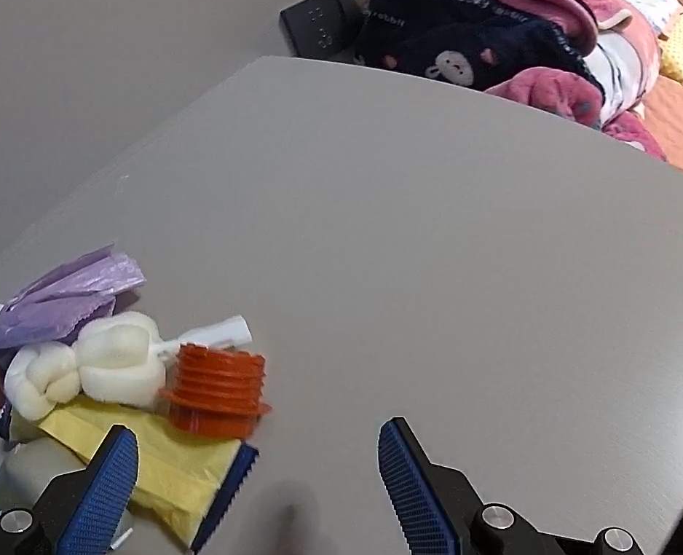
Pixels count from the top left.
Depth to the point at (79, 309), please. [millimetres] 183mm
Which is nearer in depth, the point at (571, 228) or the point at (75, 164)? the point at (571, 228)
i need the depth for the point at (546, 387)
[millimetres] 162mm
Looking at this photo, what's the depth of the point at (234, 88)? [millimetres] 417mm
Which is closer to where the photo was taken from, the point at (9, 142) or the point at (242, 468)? the point at (242, 468)
